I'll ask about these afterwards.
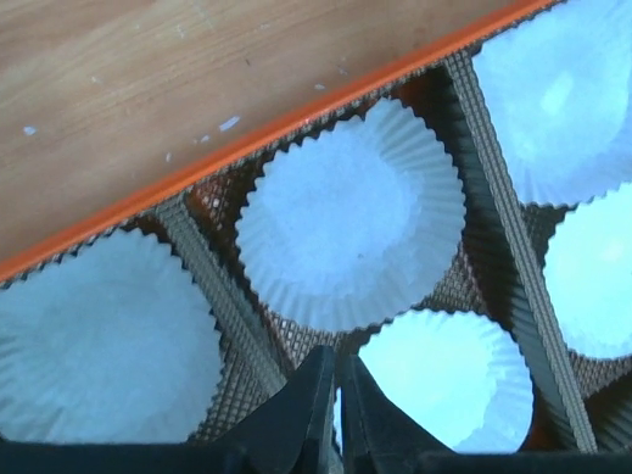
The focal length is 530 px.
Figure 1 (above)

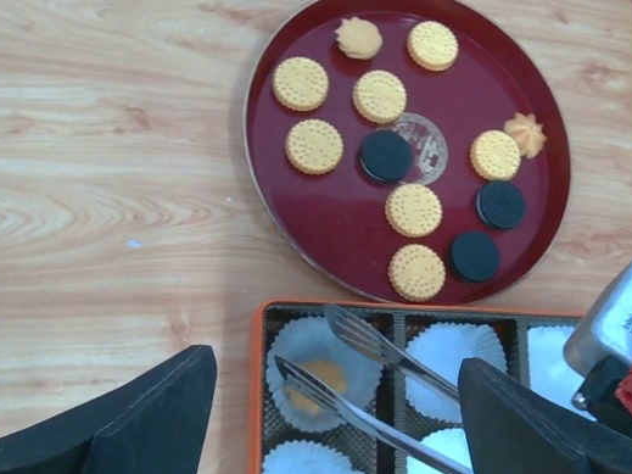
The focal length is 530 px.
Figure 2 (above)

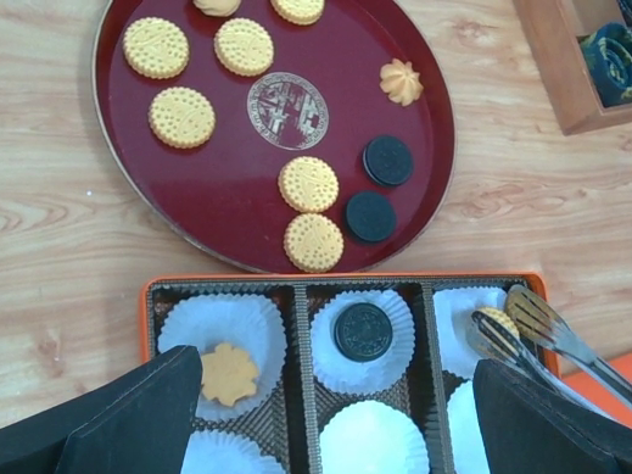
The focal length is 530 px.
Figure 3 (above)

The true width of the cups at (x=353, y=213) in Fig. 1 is 3.5 inches.
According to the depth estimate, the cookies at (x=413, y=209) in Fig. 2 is 17.7 inches from the camera.
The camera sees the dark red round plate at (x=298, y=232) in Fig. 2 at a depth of 17.1 inches.
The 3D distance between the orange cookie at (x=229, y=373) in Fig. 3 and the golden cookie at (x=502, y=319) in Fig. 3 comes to 9.3 inches.
